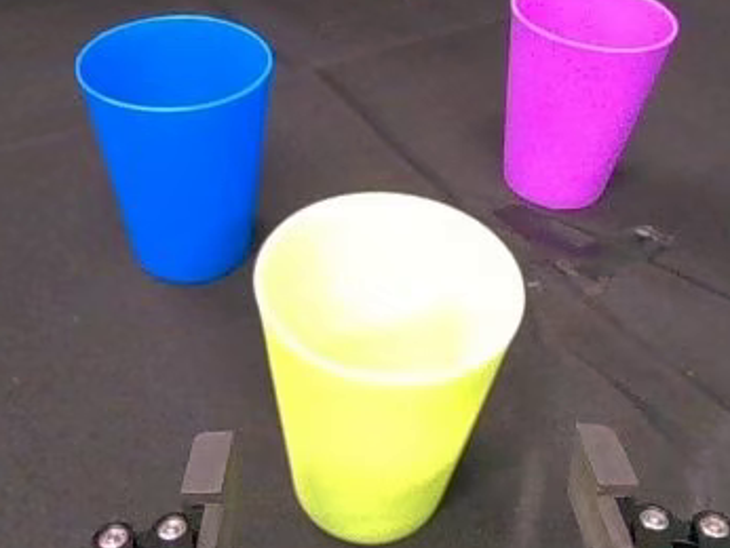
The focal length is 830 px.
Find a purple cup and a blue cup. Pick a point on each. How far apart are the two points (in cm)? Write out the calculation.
Purple cup: at (593, 102), depth ≈ 31.1 cm
Blue cup: at (178, 89), depth ≈ 31.0 cm
Difference across the image ≈ 15.5 cm
Depth difference = 31.1 - 31.0 = 0.1 cm
Total distance = sqrt(difference across the image^2 + depth difference^2) = sqrt(15.5^2 + 0.1^2) = 15.5 cm
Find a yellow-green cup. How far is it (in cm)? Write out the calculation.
Pixel: (393, 300)
Edge pixels: (371, 195), (433, 513)
Apparent span = sqrt((433 - 371)^2 + (513 - 195)^2) = 324 px
Actual span ≈ 9.0 cm
Depth = focal length * actual span / apparent span = 830 * 9.0 / 324 = 23.1 cm
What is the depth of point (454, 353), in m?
0.221
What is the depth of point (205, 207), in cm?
28.0
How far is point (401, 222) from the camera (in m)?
0.220
